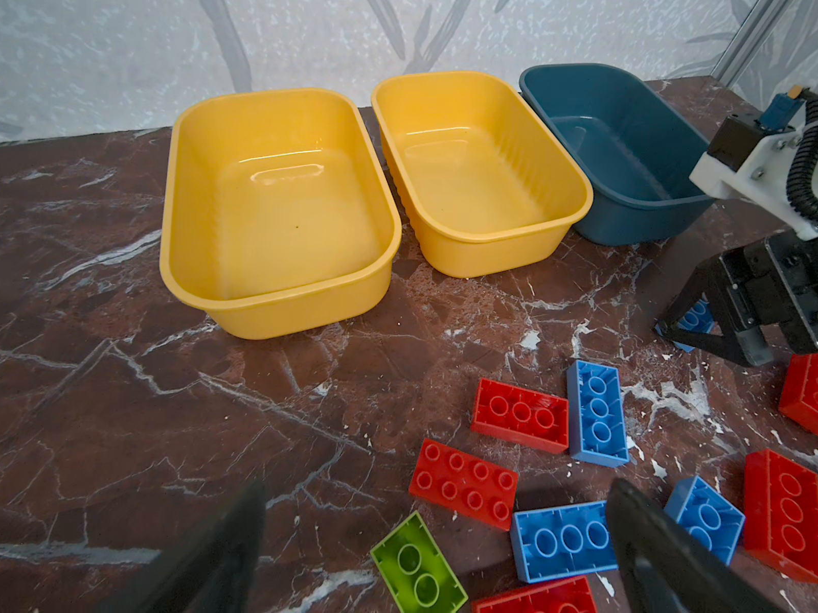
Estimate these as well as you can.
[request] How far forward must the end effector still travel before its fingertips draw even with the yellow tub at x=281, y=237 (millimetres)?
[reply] 260 millimetres.
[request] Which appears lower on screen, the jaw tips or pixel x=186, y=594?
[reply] Pixel x=186, y=594.
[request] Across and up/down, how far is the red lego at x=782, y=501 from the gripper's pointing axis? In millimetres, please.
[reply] Right 229 millimetres, then down 121 millimetres.
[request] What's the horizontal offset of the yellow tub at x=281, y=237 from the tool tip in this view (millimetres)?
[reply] Left 142 millimetres.
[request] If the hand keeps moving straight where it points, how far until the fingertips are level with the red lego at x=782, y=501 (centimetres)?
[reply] 8.3 centimetres.
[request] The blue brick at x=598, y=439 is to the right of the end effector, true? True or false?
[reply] True.
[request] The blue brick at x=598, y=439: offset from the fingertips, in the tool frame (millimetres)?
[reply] Right 119 millimetres, then down 102 millimetres, then forward 116 millimetres.
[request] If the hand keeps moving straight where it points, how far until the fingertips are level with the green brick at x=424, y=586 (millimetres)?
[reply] 42 millimetres.
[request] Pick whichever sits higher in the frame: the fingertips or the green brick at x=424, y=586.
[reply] The fingertips.
